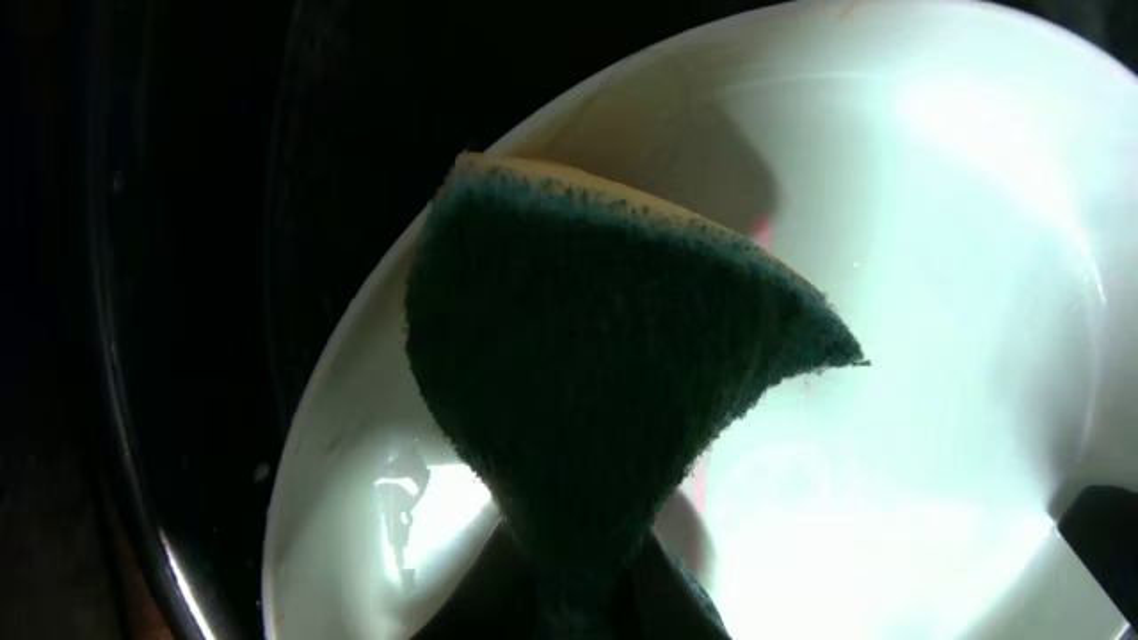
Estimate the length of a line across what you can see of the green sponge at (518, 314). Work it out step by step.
Real span ≈ 4.4 cm
Edges: (425, 228), (685, 470)
Apparent span = √((685 - 425)² + (470 - 228)²) = 355 px
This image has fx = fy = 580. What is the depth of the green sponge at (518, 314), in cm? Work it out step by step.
Depth = focal length · real span / apparent span = 580 · 4.4 / 355 = 7.2 cm
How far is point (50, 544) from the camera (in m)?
0.093
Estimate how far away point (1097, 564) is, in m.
0.131
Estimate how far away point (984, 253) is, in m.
0.115
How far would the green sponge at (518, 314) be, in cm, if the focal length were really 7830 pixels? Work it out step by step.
Depth = focal length · real span / apparent span = 7830 · 4.4 / 355 = 97.0 cm
